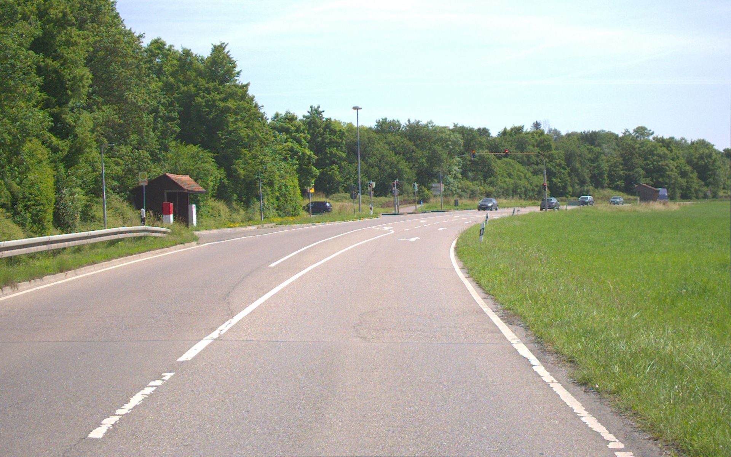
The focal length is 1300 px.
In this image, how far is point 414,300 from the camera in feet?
67.6

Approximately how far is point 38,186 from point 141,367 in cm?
3780

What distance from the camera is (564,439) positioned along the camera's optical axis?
8561mm

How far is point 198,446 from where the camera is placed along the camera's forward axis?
8.15m

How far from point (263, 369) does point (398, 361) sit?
1.38 m

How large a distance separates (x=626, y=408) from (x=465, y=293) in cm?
1303

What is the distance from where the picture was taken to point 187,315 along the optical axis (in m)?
17.5

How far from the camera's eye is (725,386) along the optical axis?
31.1 ft

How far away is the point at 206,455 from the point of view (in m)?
7.89

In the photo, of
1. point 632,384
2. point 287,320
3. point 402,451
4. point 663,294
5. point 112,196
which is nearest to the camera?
point 402,451

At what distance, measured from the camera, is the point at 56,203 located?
163ft

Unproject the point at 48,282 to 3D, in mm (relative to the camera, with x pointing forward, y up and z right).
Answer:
(24766, -1101, -5970)

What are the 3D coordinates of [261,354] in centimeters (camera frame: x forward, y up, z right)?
(1294, -129, -101)

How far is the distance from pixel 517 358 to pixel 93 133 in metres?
46.1

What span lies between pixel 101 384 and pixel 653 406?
4538mm

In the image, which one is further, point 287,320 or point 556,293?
point 556,293

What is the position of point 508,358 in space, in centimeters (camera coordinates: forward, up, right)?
(1298, -133, 144)

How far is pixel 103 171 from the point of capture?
58787 millimetres

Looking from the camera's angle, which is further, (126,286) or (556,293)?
(126,286)

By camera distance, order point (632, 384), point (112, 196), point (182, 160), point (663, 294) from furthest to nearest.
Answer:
1. point (182, 160)
2. point (112, 196)
3. point (663, 294)
4. point (632, 384)

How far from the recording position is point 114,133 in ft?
217

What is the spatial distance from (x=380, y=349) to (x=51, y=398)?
433 cm
